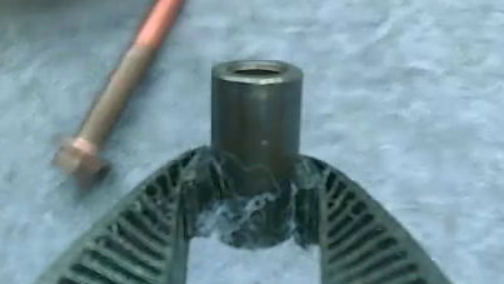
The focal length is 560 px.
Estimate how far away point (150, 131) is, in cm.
19.0
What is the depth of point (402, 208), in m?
0.167
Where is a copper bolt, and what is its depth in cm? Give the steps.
Pixel: (78, 157)
Opposite edges: (73, 174), (184, 0)
Apparent span = √((184 - 73)² + (174 - 0)²) = 206 px
Real span ≈ 7.0 cm
Distance = focal length × real span / apparent span = 560 × 7.0 / 206 = 19.0 cm
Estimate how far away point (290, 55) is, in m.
0.189
